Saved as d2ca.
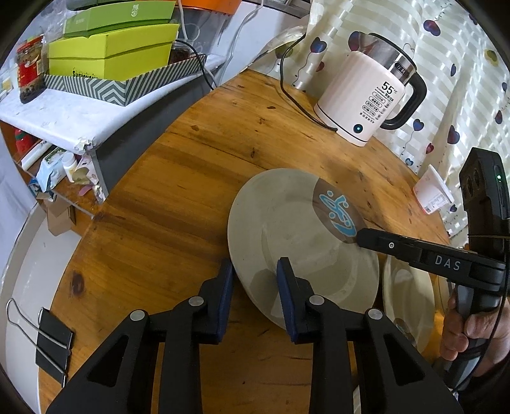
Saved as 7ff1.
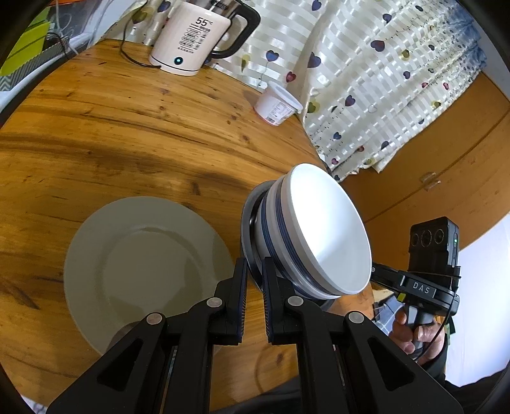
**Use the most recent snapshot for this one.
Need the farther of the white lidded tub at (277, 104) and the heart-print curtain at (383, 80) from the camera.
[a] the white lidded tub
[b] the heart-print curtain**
b

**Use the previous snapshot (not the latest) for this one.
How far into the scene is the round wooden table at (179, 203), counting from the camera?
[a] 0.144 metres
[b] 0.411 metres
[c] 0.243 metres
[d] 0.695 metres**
a

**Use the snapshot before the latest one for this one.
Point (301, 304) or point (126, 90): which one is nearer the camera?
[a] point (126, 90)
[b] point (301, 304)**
b

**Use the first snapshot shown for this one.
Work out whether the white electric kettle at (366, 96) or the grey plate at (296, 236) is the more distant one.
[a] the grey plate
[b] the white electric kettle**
b

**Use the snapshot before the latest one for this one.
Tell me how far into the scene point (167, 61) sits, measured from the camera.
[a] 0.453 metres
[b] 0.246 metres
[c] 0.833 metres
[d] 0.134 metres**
b

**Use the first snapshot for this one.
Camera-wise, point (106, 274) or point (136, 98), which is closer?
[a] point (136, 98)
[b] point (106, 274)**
b

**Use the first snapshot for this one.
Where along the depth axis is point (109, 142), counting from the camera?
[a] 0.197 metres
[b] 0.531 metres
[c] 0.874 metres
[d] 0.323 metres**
a

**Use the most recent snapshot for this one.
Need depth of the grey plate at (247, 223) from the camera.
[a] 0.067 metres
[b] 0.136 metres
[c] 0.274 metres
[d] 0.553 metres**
b

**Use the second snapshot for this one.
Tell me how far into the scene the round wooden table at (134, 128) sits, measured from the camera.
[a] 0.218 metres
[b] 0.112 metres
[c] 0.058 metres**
a

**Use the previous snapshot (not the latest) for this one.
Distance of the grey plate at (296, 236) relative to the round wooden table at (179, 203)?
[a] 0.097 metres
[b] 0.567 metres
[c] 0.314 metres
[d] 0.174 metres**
a

